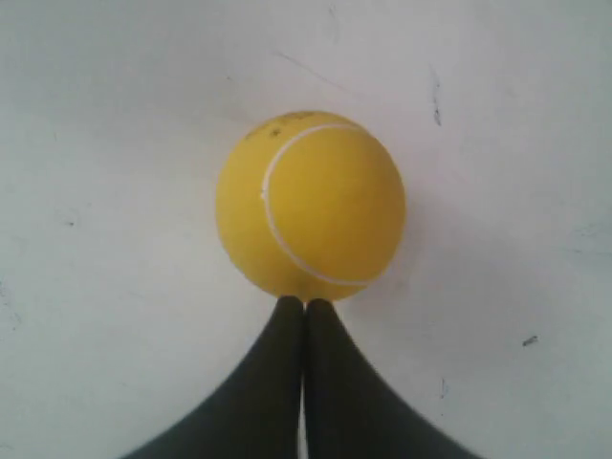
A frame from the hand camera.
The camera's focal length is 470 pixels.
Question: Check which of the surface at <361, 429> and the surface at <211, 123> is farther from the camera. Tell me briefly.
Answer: I think the surface at <211, 123>.

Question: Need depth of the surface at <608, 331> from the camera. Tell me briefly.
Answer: I'd estimate 20.7 cm.

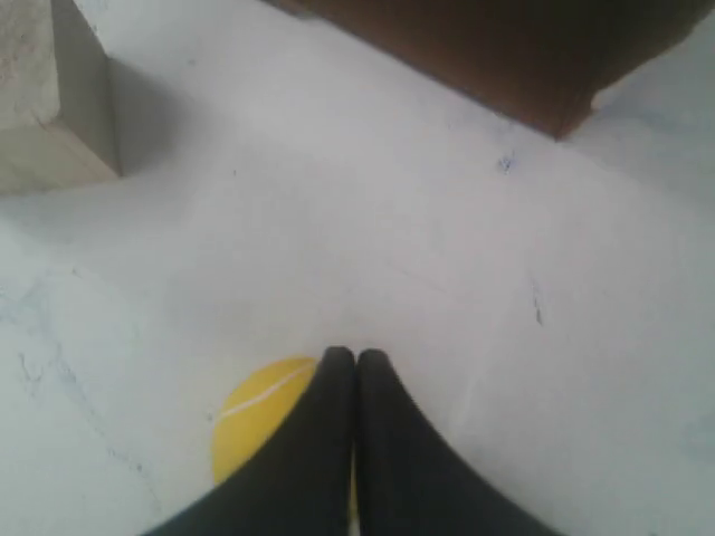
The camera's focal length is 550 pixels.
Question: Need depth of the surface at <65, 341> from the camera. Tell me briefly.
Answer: I'd estimate 21.5 cm.

